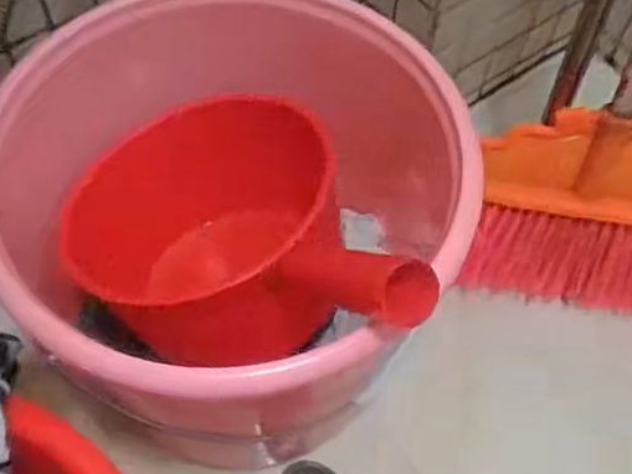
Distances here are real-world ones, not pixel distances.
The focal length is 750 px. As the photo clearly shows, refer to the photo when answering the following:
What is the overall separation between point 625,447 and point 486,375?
129mm

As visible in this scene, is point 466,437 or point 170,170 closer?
point 170,170

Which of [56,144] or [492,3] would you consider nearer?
[56,144]

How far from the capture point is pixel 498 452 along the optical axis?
660 mm

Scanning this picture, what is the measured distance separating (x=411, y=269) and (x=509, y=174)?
0.320m

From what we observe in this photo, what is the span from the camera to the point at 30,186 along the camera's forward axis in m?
0.518

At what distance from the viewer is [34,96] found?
50.0cm

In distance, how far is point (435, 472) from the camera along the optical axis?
2.139 ft

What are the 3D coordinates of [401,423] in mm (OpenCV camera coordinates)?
(76, 166, 666)

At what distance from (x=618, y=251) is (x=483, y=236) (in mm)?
121

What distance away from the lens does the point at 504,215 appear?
68.7 cm

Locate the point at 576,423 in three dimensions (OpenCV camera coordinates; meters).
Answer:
(0.228, 0.165, 0.671)

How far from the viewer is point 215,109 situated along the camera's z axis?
1.992 ft

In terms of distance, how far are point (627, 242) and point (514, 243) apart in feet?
0.315

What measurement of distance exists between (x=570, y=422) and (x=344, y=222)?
0.877 ft

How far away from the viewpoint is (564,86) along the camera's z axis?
66.9 cm

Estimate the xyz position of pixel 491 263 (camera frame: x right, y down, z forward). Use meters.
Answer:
(0.161, 0.025, 0.710)

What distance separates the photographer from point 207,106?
602 mm

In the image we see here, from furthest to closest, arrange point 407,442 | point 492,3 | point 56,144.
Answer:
1. point 492,3
2. point 407,442
3. point 56,144

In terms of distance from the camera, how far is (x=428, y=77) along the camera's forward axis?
511 mm

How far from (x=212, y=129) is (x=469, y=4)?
0.270 m

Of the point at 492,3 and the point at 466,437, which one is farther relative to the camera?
the point at 492,3

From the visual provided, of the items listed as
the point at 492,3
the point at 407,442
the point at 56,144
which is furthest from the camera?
the point at 492,3
